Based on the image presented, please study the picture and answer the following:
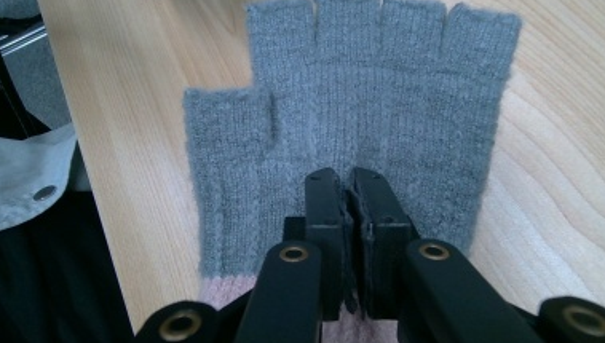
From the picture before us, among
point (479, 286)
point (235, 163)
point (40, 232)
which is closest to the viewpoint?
point (479, 286)

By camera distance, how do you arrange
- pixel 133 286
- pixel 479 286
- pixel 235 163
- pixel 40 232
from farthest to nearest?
pixel 40 232 → pixel 133 286 → pixel 235 163 → pixel 479 286

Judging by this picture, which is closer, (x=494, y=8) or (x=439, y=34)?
(x=439, y=34)

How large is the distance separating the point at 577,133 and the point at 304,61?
16.5 cm

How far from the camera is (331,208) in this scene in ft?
0.266

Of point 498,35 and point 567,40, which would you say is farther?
point 567,40

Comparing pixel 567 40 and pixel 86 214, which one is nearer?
pixel 567 40

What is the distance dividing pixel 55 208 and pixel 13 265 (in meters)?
0.045

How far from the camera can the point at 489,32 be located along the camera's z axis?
111 mm

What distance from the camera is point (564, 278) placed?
16.1 cm

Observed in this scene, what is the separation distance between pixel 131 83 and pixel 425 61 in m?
0.201

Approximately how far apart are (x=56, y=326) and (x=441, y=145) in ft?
0.769

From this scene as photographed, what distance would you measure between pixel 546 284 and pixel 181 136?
0.705ft

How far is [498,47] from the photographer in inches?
4.40

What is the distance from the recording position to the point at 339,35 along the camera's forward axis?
0.105 metres

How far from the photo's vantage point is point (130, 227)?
206 mm

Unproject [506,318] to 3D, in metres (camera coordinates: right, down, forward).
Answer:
(0.030, 0.022, 0.050)

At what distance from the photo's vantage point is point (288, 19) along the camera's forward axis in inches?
4.11

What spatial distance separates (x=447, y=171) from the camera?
111 millimetres

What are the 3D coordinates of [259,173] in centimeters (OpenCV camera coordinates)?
(-1.2, 0.0, 9.9)

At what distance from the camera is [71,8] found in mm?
269

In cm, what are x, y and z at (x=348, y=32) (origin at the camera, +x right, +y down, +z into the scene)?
(1.4, -4.2, 10.6)

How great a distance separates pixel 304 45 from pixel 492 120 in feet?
0.217
